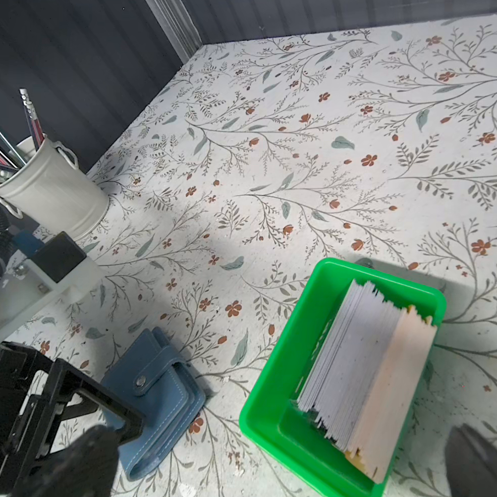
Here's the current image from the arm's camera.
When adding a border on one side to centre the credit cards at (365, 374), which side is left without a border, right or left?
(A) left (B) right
A
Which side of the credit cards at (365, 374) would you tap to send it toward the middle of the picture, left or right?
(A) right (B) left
A
